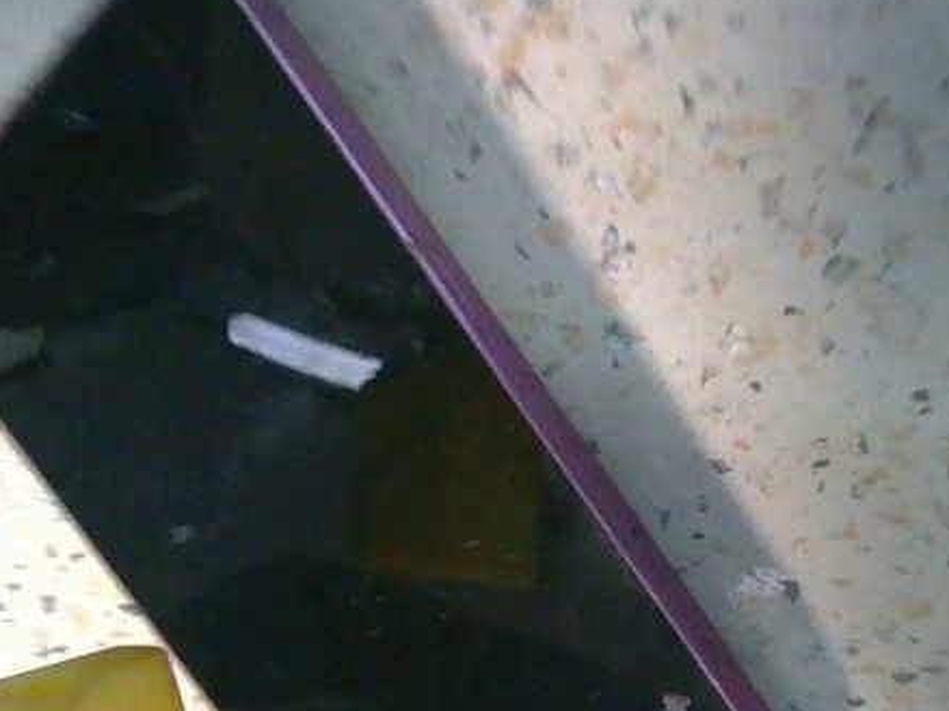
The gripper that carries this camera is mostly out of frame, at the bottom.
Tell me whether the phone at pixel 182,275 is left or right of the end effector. left
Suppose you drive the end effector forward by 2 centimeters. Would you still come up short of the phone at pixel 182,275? yes
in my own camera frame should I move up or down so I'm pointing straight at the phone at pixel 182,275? up
